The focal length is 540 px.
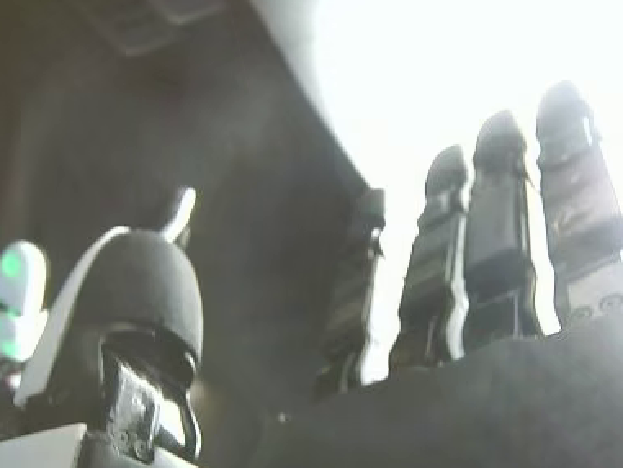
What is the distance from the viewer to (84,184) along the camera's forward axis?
0.934 metres

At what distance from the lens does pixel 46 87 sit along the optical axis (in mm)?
910

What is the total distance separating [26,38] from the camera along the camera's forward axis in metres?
0.899

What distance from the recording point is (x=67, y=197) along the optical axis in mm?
935

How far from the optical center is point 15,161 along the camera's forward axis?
3.015ft
